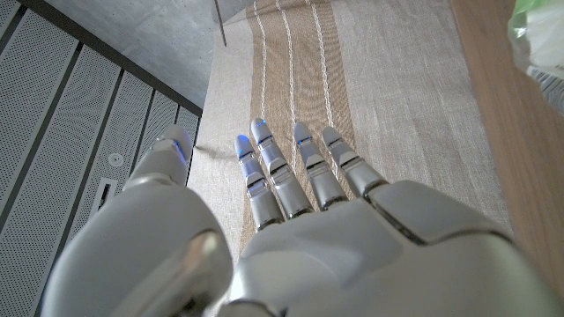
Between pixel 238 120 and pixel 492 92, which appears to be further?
pixel 238 120

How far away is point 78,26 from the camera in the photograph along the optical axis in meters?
1.06

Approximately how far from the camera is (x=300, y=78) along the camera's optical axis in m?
0.63

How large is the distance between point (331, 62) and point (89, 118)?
126.2 cm

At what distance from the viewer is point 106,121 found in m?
1.12

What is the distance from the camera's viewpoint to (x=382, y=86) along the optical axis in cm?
49.8

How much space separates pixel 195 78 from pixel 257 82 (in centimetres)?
88.0

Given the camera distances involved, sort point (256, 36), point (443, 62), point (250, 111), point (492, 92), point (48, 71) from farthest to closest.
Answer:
point (48, 71)
point (256, 36)
point (250, 111)
point (443, 62)
point (492, 92)

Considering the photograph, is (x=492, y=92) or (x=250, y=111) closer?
(x=492, y=92)

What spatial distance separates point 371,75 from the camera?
0.52 metres

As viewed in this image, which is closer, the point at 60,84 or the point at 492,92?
the point at 492,92

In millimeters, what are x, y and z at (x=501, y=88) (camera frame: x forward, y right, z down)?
(318, 362, -111)

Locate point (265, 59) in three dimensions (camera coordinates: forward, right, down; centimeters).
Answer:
(73.7, -4.5, -35.8)

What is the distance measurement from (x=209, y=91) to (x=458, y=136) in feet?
2.73

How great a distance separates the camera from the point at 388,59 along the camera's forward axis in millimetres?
509

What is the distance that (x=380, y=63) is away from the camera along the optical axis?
516 mm

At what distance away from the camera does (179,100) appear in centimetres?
154.4

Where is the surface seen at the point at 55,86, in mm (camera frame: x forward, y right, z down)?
(956, -1080, -342)

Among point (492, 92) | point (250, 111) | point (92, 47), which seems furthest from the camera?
point (92, 47)

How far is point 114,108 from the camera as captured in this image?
1.16 m

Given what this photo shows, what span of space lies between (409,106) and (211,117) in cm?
66.1

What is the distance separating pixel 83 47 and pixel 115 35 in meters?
0.17

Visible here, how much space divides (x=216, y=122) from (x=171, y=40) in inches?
27.76
